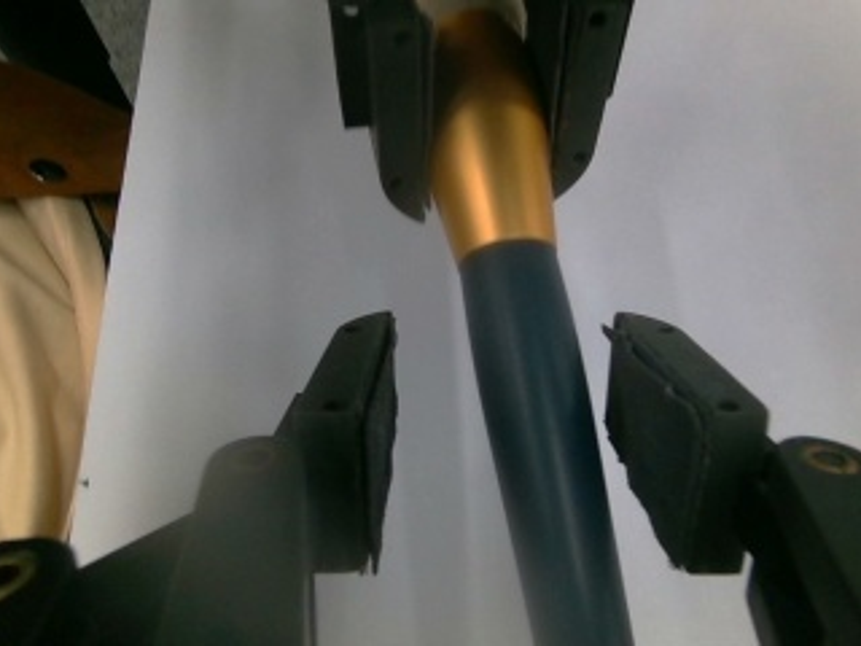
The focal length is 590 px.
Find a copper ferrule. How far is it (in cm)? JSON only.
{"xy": [493, 195], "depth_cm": 9.8}
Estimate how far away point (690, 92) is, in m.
0.19
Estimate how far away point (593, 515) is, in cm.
8.0
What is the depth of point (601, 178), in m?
0.18
